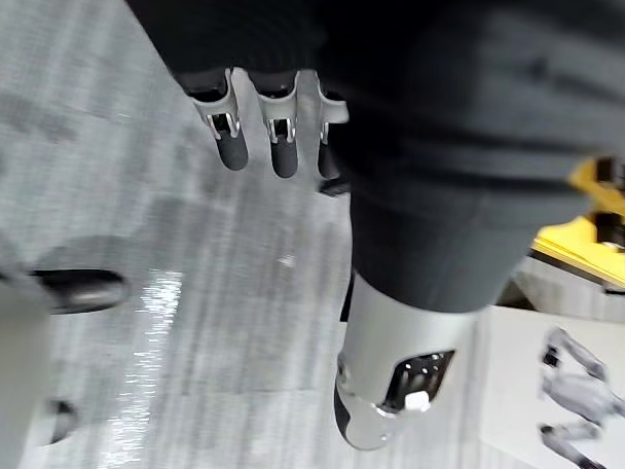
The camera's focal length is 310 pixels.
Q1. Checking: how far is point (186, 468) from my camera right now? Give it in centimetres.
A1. 54 centimetres

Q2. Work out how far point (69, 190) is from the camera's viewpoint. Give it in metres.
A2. 0.51 metres

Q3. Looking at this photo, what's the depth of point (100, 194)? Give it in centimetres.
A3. 52 centimetres

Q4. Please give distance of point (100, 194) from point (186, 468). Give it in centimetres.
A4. 50 centimetres

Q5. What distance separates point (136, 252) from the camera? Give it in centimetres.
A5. 54 centimetres

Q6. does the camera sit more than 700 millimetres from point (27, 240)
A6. No

